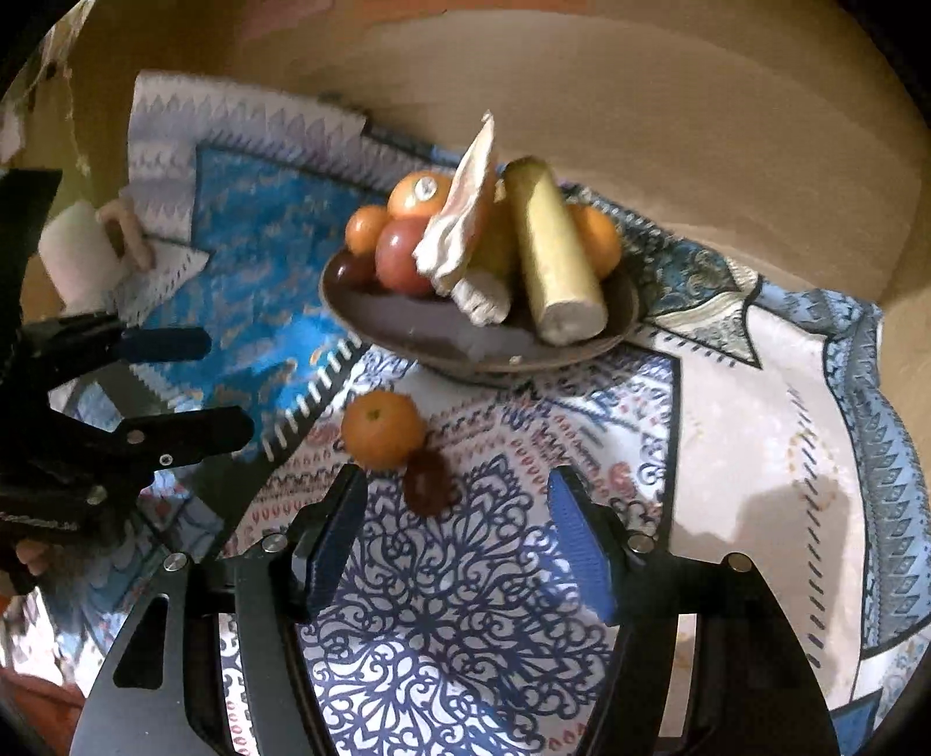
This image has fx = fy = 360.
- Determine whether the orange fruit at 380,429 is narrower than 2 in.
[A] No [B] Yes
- [B] Yes
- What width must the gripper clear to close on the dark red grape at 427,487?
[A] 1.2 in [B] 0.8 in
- [B] 0.8 in
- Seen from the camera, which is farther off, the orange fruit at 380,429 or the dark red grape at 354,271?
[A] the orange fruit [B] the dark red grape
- [B] the dark red grape
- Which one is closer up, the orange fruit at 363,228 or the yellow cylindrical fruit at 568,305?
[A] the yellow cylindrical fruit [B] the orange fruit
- [A] the yellow cylindrical fruit
